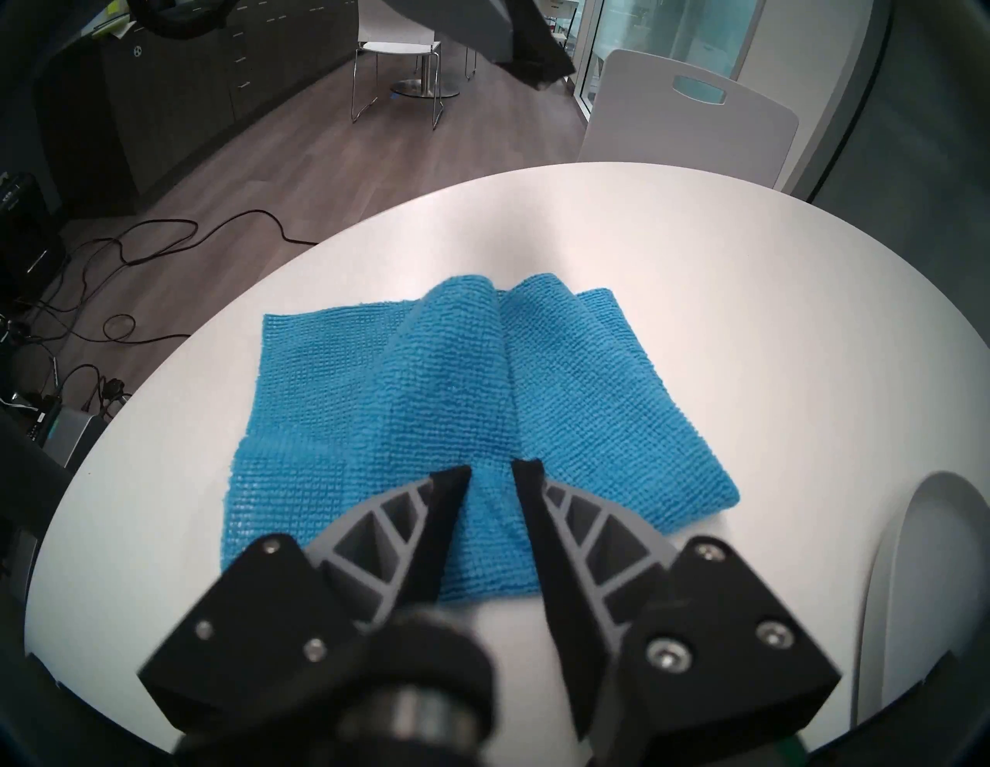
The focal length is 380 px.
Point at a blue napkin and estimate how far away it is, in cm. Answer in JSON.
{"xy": [376, 395], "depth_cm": 11.4}
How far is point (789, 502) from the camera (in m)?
0.133
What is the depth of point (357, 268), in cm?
18.6
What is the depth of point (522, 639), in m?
0.097
